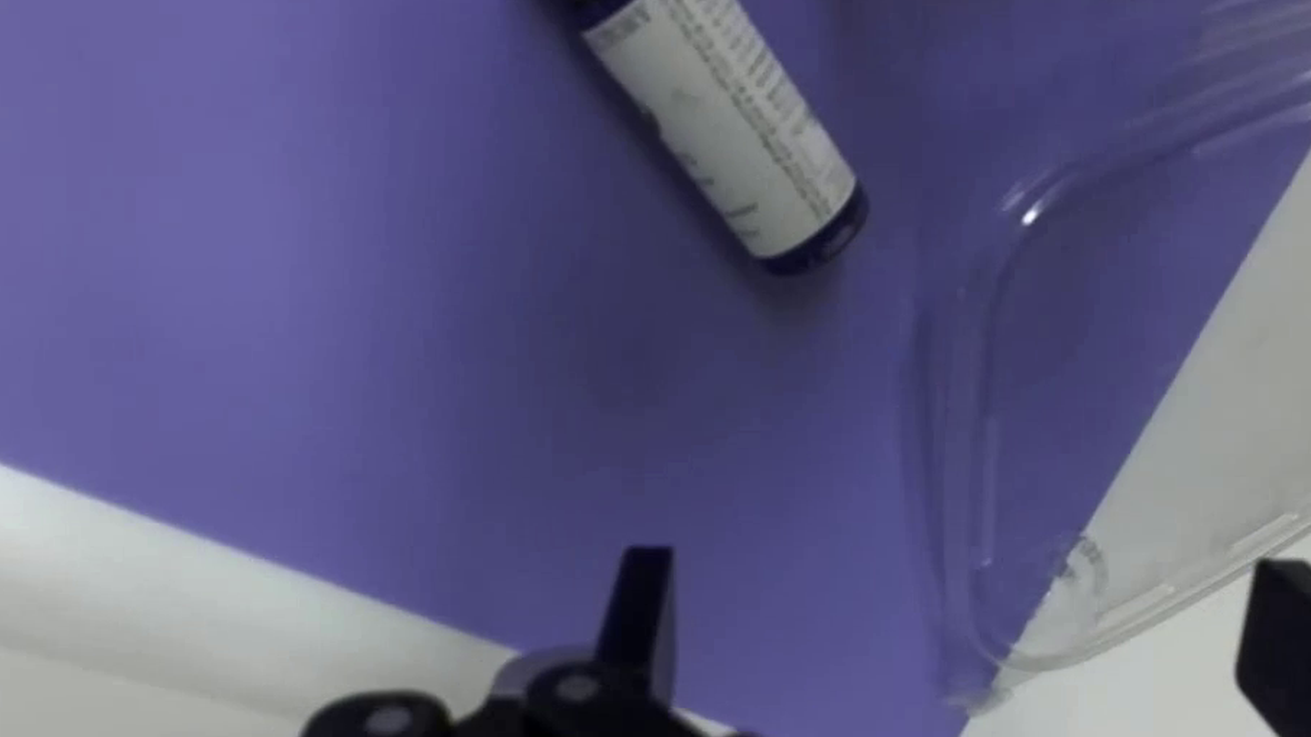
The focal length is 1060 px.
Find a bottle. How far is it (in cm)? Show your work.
Location: (667, 29)
Edges: (650, 120), (765, 42)
Span in the image = sqrt((765 - 650)^2 + (120 - 42)^2) = 139 px
Actual span: about 2.3 cm
Distance from the camera = focal length * actual span / span in the image = 1060 * 2.3 / 139 = 17.5 cm
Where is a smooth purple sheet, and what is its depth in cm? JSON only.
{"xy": [288, 272], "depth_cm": 17.6}
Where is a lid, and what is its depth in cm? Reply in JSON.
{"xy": [1161, 409], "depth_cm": 27.7}
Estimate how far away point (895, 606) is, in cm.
25.6
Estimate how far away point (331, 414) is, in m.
0.18
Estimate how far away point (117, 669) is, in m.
0.18
